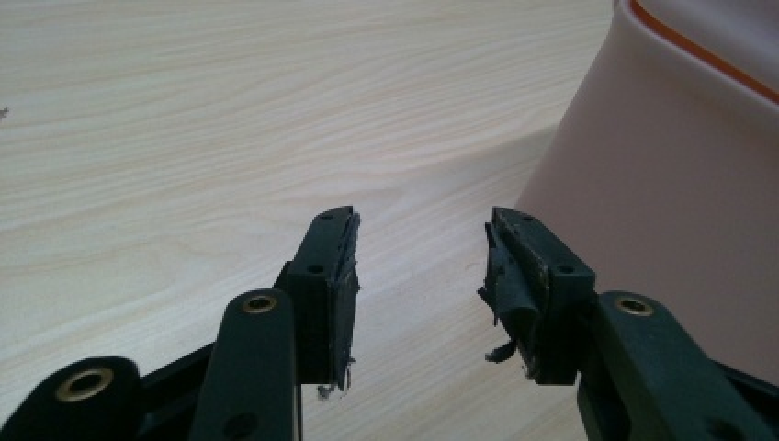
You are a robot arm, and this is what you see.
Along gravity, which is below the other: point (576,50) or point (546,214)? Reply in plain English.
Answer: The one that's lower is point (576,50).
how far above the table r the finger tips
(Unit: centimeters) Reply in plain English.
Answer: The tool tip's height over the table is 7.8 cm.
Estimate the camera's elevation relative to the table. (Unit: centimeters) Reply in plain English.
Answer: The camera is 16.9 cm above the table.
